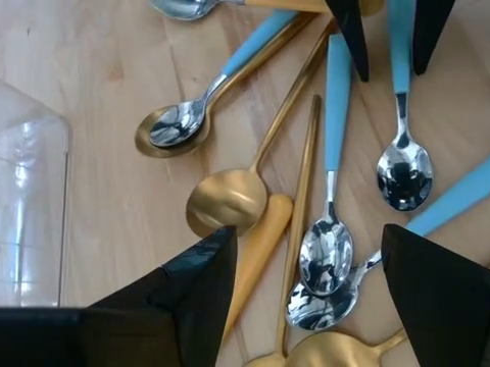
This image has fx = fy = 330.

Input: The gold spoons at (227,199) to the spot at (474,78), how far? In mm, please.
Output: Measured point to point, the gold spoons at (227,199) and the spot at (474,78) are 155mm apart.
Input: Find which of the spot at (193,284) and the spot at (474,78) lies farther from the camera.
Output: In this photo, of the spot at (193,284) and the spot at (474,78), the more distant one is the spot at (474,78).
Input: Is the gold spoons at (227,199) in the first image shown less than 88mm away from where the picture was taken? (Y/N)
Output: N
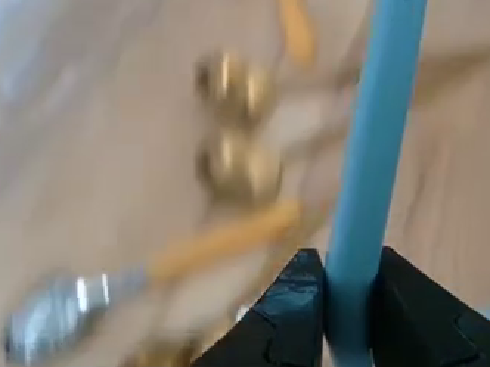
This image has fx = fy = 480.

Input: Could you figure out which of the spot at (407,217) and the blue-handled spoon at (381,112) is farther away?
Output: As for the spot at (407,217) and the blue-handled spoon at (381,112), the farther away is the spot at (407,217).
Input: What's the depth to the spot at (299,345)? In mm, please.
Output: The depth of the spot at (299,345) is 62mm.
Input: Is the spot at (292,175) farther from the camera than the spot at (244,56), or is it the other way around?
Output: Of the spot at (292,175) and the spot at (244,56), the more remote from the camera is the spot at (244,56).
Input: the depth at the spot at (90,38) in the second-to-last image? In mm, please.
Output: The spot at (90,38) in the second-to-last image has a depth from the camera of 319mm.
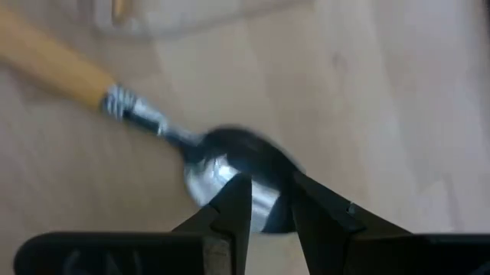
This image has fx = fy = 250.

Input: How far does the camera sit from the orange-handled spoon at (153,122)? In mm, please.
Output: The z-distance from the camera to the orange-handled spoon at (153,122) is 101mm.
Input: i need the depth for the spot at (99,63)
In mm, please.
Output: Judging by eye, the spot at (99,63) is 97mm from the camera.
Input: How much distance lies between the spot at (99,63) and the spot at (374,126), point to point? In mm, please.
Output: Measured point to point, the spot at (99,63) and the spot at (374,126) are 159mm apart.
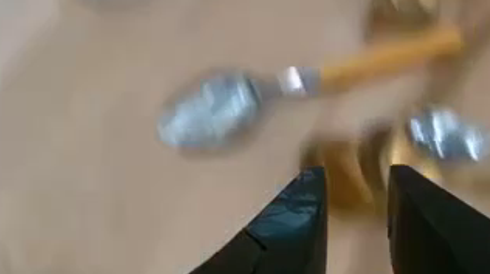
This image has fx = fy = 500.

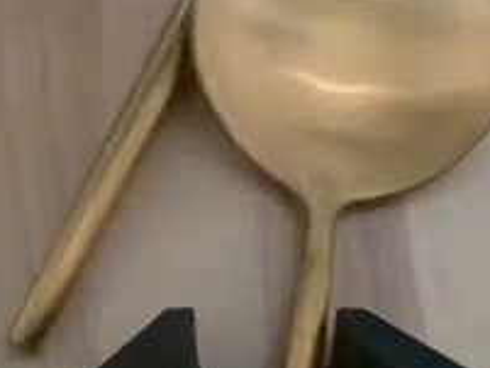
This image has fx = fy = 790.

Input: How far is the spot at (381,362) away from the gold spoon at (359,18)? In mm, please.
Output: The segment joining the spot at (381,362) and the gold spoon at (359,18) has a length of 55mm.
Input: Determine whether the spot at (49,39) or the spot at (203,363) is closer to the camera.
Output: Of the two, the spot at (49,39) and the spot at (203,363), the one nearest the camera is the spot at (203,363).
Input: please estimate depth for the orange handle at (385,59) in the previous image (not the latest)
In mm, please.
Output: The camera sees the orange handle at (385,59) in the previous image (not the latest) at a depth of 294mm.
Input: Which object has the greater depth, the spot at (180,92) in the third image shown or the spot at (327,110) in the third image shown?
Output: For the spot at (180,92) in the third image shown versus the spot at (327,110) in the third image shown, the deeper object is the spot at (327,110) in the third image shown.
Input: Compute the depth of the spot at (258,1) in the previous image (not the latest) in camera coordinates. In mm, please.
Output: Judging by eye, the spot at (258,1) in the previous image (not the latest) is 326mm from the camera.
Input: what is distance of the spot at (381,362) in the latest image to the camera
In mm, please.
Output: Along the camera's viewing axis, the spot at (381,362) in the latest image is 88mm out.
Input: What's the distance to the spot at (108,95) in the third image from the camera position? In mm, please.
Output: The photo places the spot at (108,95) in the third image at a depth of 95mm.
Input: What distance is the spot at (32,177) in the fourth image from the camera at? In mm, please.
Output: Relative to the camera, the spot at (32,177) in the fourth image sits at a depth of 291mm.
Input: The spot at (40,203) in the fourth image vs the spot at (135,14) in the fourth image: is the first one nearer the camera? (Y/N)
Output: Y
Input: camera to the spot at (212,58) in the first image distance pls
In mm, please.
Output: Relative to the camera, the spot at (212,58) in the first image sits at a depth of 252mm.
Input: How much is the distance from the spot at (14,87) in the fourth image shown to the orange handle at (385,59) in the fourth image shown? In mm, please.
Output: The direct distance between the spot at (14,87) in the fourth image shown and the orange handle at (385,59) in the fourth image shown works out to 223mm.
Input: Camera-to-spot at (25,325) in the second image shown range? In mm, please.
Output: Looking through the camera, the spot at (25,325) in the second image shown is about 279mm away.
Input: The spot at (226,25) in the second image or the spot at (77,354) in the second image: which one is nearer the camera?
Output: Looking at the spot at (226,25) in the second image and the spot at (77,354) in the second image, what sits nearer the lens is the spot at (77,354) in the second image.
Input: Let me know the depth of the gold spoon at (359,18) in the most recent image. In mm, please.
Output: Judging by eye, the gold spoon at (359,18) in the most recent image is 120mm from the camera.
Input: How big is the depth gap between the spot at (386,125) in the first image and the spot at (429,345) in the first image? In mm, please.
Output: Measured from the camera, the spot at (386,125) in the first image sits behind the spot at (429,345) in the first image by 111mm.
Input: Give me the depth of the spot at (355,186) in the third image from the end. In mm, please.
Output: From where the picture was taken, the spot at (355,186) in the third image from the end is about 155mm away.
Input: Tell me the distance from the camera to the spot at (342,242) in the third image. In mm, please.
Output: Measured from the camera, the spot at (342,242) in the third image is 61mm away.
